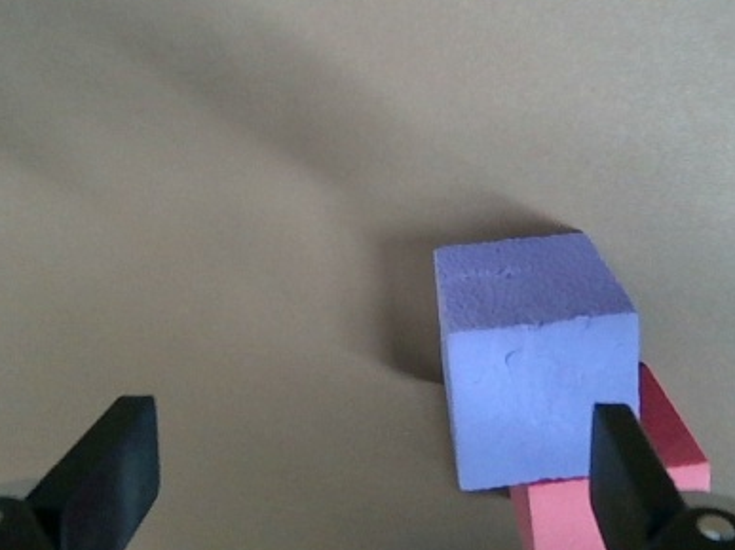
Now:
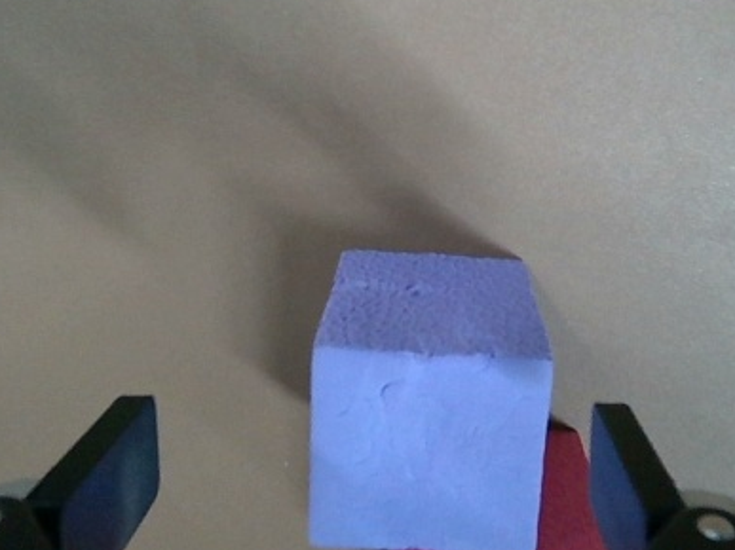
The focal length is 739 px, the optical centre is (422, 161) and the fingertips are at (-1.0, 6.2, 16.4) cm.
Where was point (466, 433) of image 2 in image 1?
[576, 380]
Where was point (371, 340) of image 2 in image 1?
[490, 320]
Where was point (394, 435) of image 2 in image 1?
[519, 392]
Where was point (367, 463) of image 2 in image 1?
[500, 418]
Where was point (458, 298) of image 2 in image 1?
[545, 274]
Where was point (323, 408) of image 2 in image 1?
[461, 380]
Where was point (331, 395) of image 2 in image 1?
[466, 369]
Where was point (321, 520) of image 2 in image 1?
[469, 469]
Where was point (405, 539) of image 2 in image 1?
[537, 472]
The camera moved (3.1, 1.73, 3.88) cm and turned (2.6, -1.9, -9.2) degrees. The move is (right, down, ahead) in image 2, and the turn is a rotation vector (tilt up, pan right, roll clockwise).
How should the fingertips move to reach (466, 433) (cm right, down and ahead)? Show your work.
Match in image 1: (576, 380)
Lens distortion: small
With the camera's turn undone = (576, 380) rotated by (-2.6, 1.9, 9.2) degrees = (564, 443)
Parallax in x = 564 - 466 = 98 px
Pixels from centre = 564 - 422 = 142 px
Depth = (focal length * move right - pixels from centre * move ahead) / parallax = (739 * 3.1 - 142 * 3.88) / 98 = (2290.9 - 550.96) / 98 = 1739.94 / 98 = 17.8 cm
Right of the camera = (x - centre x) * depth / focal length = (466 - 422) * 17.8 / 739 = 1.1 cm
Down from the camera = (y - centre y) * depth / focal length = (433 - 161) * 17.8 / 739 = 6.6 cm
Offset = (right, down, depth) - fingertips = (1.1, 6.6, 17.8) - (-1.0, 6.2, 16.4) = (2.1, 0.4, 1.4) cm
Is that point where the fingertips would close? maybe
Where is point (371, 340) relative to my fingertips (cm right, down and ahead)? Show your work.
Match in image 1: (490, 320)
Lens distortion: small
With the camera's turn undone = (490, 320) rotated by (-2.6, 1.9, 9.2) degrees = (486, 367)
Parallax in x = 486 - 371 = 115 px
Pixels from centre = 486 - 422 = 64 px
Depth = (focal length * move right - pixels from centre * move ahead) / parallax = (739 * 3.1 - 64 * 3.88) / 115 = (2290.9 - 248.32) / 115 = 2042.58 / 115 = 17.8 cm
Right of the camera = (x - centre x) * depth / focal length = (371 - 422) * 17.8 / 739 = -1.2 cm
Down from the camera = (y - centre y) * depth / focal length = (340 - 161) * 17.8 / 739 = 4.3 cm
Offset = (right, down, depth) - fingertips = (-1.2, 4.3, 17.8) - (-1.0, 6.2, 16.4) = (-0.2, -1.9, 1.4) cm
Is that point where the fingertips would close? no
